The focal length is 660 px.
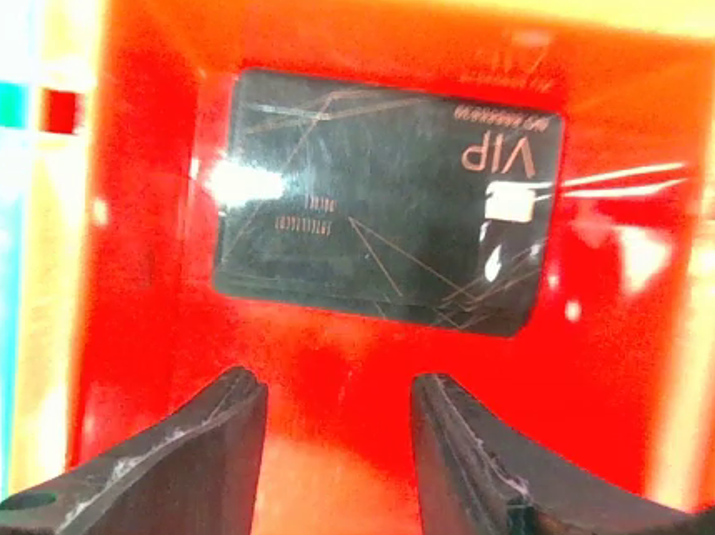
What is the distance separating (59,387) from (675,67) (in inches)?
4.85

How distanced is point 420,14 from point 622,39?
3.4 cm

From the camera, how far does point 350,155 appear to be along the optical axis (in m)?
0.168

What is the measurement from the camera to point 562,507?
7.1cm

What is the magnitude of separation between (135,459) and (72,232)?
4.2 centimetres

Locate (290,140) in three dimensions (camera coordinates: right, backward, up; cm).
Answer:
(-1.7, -16.7, 3.2)

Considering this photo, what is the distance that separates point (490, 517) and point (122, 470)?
0.047 metres

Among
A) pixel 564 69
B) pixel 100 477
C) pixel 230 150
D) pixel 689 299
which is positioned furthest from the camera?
pixel 230 150

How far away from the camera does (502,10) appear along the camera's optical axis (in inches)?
4.23

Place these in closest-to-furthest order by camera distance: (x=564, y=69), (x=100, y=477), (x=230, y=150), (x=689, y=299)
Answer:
(x=100, y=477), (x=689, y=299), (x=564, y=69), (x=230, y=150)

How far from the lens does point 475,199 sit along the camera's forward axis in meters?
0.171

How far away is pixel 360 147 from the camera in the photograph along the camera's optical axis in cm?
16.8

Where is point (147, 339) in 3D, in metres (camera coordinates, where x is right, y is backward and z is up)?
(-0.050, -0.153, -0.017)

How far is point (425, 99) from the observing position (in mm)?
167

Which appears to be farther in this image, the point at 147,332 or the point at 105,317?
the point at 147,332

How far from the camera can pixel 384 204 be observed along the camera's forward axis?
0.170 m

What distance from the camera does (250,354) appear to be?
17.8 cm

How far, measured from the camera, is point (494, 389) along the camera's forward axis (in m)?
0.180

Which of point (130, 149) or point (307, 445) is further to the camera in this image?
point (307, 445)

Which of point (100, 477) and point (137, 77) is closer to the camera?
point (100, 477)

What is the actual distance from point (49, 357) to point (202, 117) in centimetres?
7.9

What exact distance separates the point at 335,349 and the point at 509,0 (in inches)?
4.02

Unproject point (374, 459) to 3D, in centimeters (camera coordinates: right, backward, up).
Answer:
(0.5, -18.2, -5.4)
